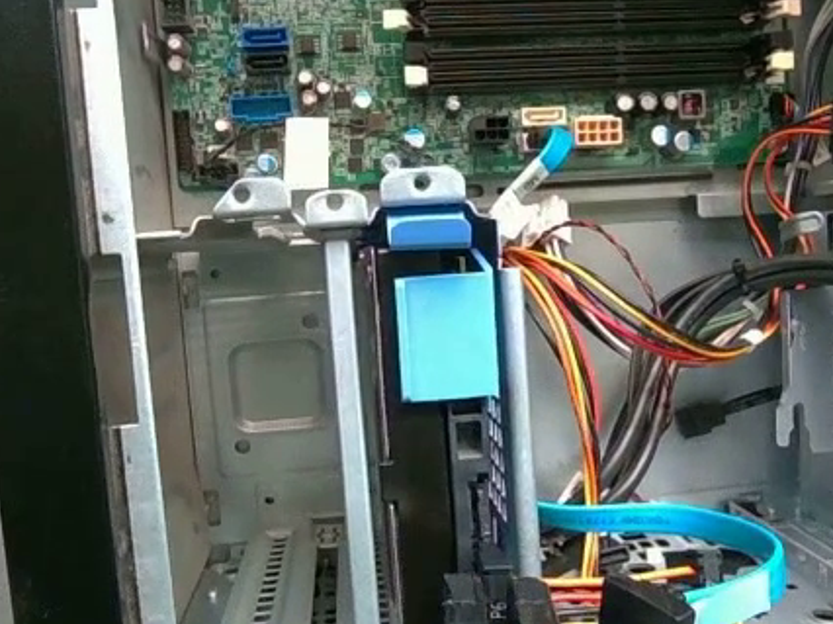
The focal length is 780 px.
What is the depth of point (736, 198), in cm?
31.5
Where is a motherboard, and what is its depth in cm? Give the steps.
Pixel: (380, 2)
Edges: (159, 13), (789, 1)
Size in pixels = sqrt((789 - 159)**2 + (13 - 1)**2) = 630 px
Actual size ~ 23.3 cm
Depth = focal length * actual size / size in pixels = 780 * 23.3 / 630 = 28.8 cm
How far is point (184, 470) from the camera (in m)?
0.27
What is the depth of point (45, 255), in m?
0.13
